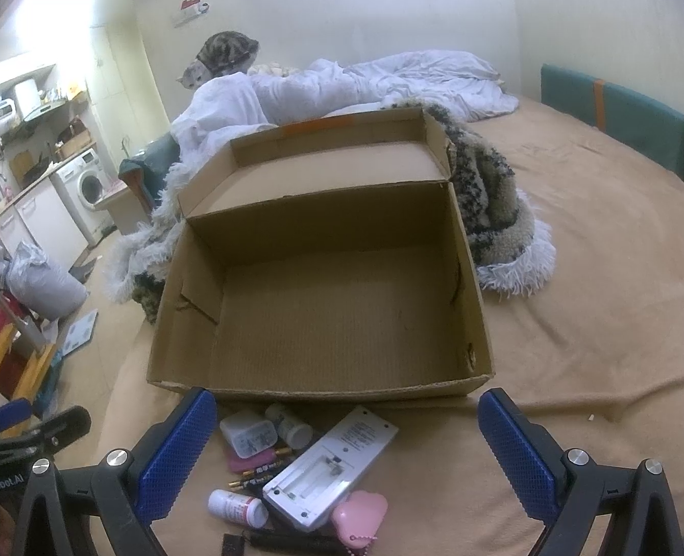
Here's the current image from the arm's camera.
Of the surface at column 187, row 57 and the surface at column 424, row 412, the one in front from the camera's view is the surface at column 424, row 412.
Of the surface at column 299, row 111 and the surface at column 605, row 220, the one in front from the camera's view is the surface at column 605, row 220.
Of the surface at column 535, row 122 and the surface at column 211, row 330, the one in front from the camera's view is the surface at column 211, row 330.
Along the camera's viewing axis, the surface at column 320, row 503 is 17.4 cm out.
The Euclidean distance from the surface at column 535, row 122 to the surface at column 605, row 220 measures 73.6 cm.
